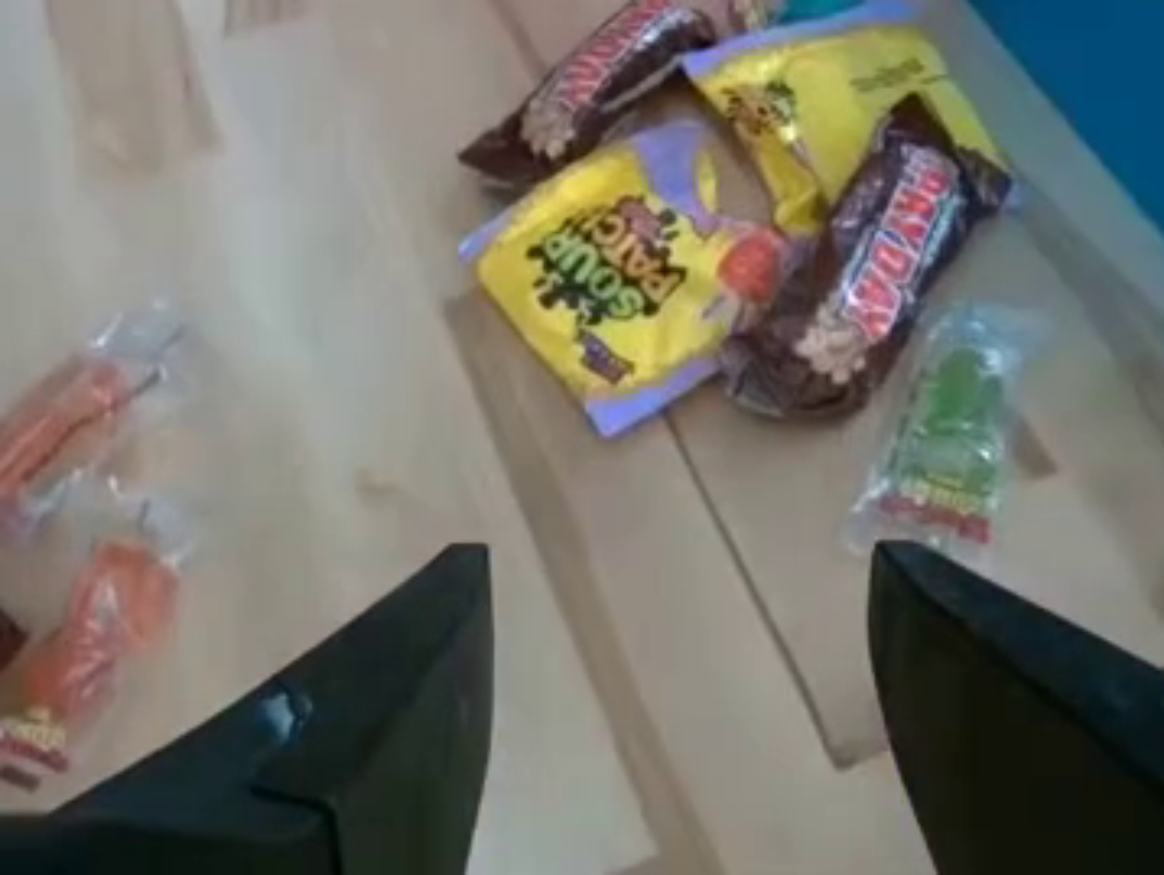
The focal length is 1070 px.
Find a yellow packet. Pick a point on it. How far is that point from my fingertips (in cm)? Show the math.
Where the fingertips would meet: pixel (713, 602), depth ~ 10.9 cm
Yellow packet: pixel (625, 278), depth ~ 28.3 cm
Forward = object depth - fingertip depth = 28.3 - 10.9 = 17.4 cm
Right of the fingertips ~ -0.6 cm
Down from the fingertips ~ -5.6 cm
Distance = sqrt(forward**2 + right**2 + down**2) = sqrt(17.4**2 + (-0.6)**2 + (-5.6)**2) = 18.3 cm
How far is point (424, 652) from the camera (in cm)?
7.9
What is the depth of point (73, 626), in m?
0.250
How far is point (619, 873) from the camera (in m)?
0.228
